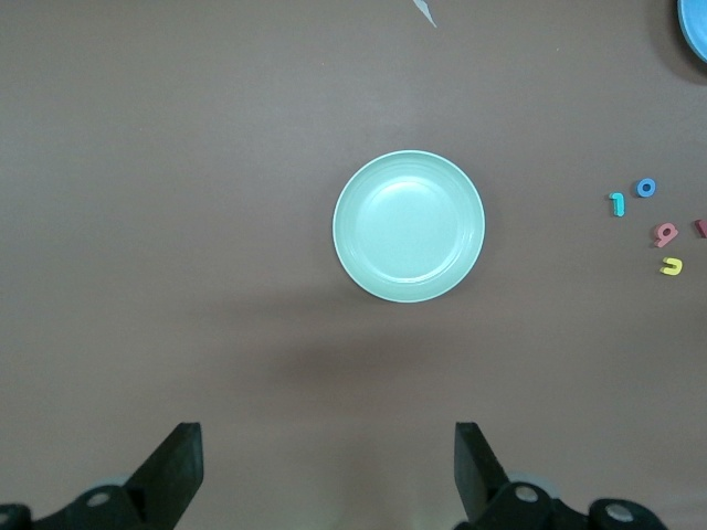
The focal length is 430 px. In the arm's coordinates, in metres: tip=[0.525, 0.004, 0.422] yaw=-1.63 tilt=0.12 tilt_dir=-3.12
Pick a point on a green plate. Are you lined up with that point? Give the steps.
Green plate: pixel (409, 214)
Spot straight below the gripper: (345, 254)
Gap right in the picture ≈ 0.085 m
Gap up in the picture ≈ 0.048 m
Picture right, in the arm's axes = (cos(yaw), sin(yaw)) = (cos(-1.63), sin(-1.63)) = (-0.059, -0.998)
Picture up, in the arm's axes = (-sin(yaw), cos(yaw)) = (0.998, -0.059)
Move = gap right * picture right + gap up * picture up = 0.085 * (-0.059, -0.998) + 0.048 * (0.998, -0.059) = (0.043, -0.088) m
Target = tip + move = (0.525, 0.004) + (0.043, -0.088) = (0.568, -0.084) m
Length of the move = sqrt(0.043^2 + (-0.088)^2) = 0.098 m
Lined up (within 0.02 m)? 0.098 >= 0.02, so no
